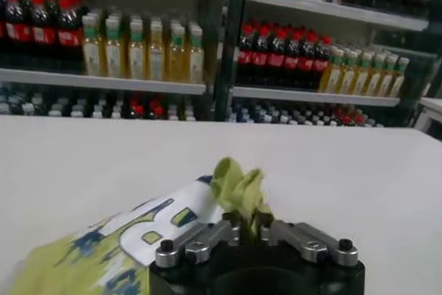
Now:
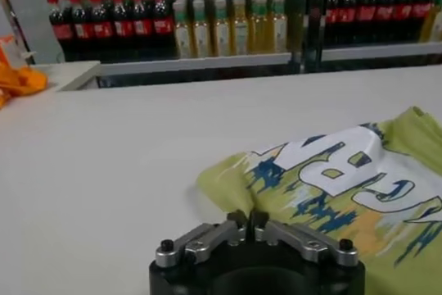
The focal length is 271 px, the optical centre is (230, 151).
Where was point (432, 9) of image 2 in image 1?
[329, 66]
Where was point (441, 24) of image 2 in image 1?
[335, 80]
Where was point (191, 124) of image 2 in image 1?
[51, 176]
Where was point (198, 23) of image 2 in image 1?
[110, 42]
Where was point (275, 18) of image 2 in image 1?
[192, 50]
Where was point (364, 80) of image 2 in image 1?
[250, 135]
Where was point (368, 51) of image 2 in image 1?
[276, 93]
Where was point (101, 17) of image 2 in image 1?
out of view
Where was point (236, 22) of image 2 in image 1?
[152, 47]
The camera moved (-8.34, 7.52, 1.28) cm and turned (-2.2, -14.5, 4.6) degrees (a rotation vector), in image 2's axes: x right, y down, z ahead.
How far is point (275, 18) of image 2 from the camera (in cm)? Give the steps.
Match in image 1: (192, 50)
Lens distortion: small
With the camera's turn undone = (192, 50) rotated by (2.2, 14.5, -4.6) degrees = (252, 39)
Shift in x = 252 - 275 = -23 px
Pixels from centre = 252 - 230 = 22 px
Depth = (focal length * move right - pixels from centre * move ahead) / shift = (271 * (-8.34) - 22 * 1.28) / (-23) = (-2260.14 - 28.16) / (-23) = -2288.3 / (-23) = 99.5 cm
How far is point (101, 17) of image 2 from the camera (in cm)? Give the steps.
Match in image 1: out of view, so can't triangulate
Depth by eye ≈ 93.2 cm
